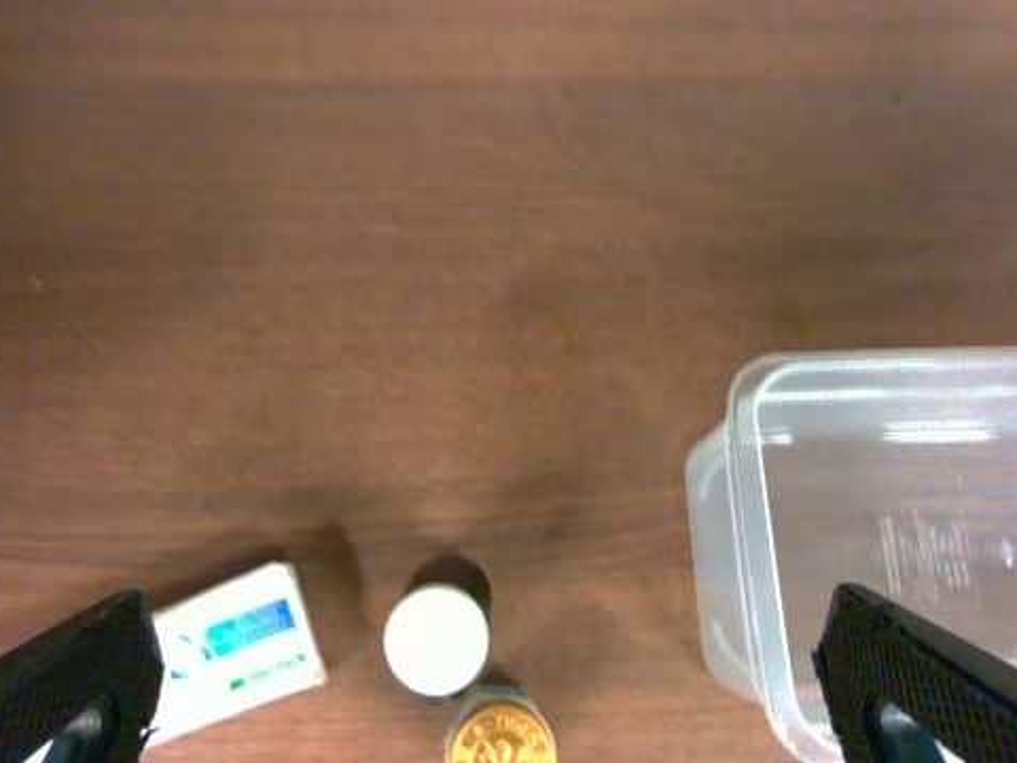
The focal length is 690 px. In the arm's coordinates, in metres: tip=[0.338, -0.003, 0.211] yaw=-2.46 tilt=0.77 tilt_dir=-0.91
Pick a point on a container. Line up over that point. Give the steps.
Container: pixel (939, 475)
Spot straight below the gripper: (483, 615)
Error right in the picture ≈ 0.222 m
Error up in the picture ≈ 0.064 m
Picture right, in the arm's axes = (cos(yaw), sin(yaw)) = (cos(-2.46), sin(-2.46)) = (-0.777, -0.630)
Picture up, in the arm's axes = (-sin(yaw), cos(yaw)) = (0.630, -0.777)
Move = error right · picture right + error up · picture up = 0.222 · (-0.777, -0.630) + 0.064 · (0.630, -0.777) = (-0.132, -0.190) m
Target = tip + move = (0.338, -0.003) + (-0.132, -0.190) = (0.206, -0.193) m
Distance to move = √((-0.132)² + (-0.190)²) = 0.231 m
Lined up before moving (within 0.02 m)? 0.231 ≥ 0.02, so no
